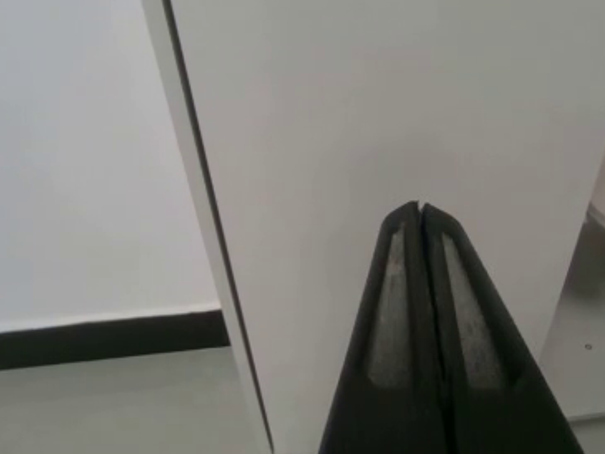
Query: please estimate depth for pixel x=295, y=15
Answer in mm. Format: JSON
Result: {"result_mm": 248}
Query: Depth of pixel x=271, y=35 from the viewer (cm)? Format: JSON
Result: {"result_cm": 25.3}
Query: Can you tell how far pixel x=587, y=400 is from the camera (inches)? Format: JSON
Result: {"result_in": 20.8}
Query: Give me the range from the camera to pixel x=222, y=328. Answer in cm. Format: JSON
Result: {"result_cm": 77.5}
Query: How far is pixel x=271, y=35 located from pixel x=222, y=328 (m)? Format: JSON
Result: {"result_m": 0.578}
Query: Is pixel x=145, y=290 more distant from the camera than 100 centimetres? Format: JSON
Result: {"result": false}
